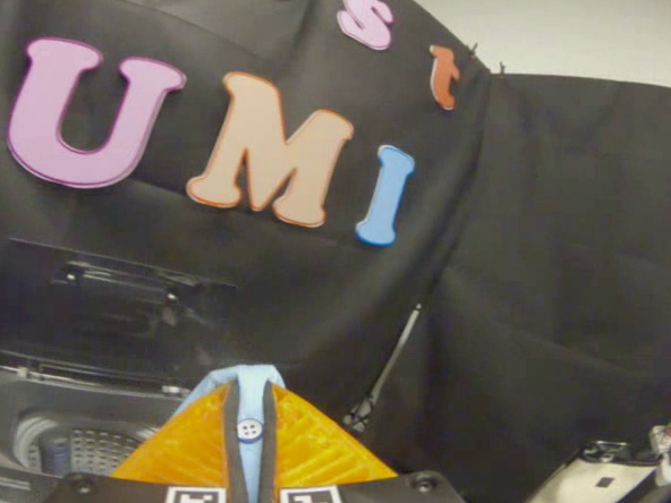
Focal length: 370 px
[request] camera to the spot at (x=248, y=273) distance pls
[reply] approximately 76 centimeters
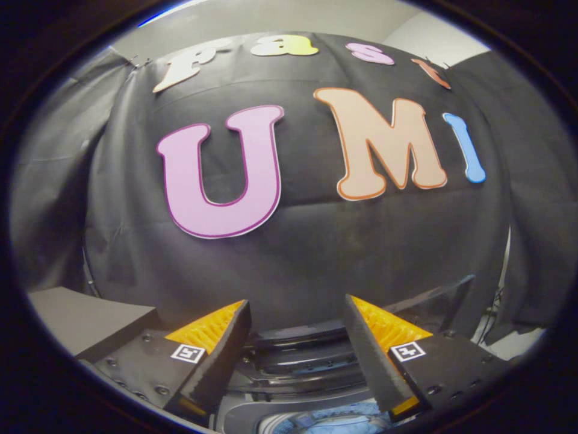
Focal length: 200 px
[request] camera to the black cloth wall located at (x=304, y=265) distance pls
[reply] approximately 37 centimeters
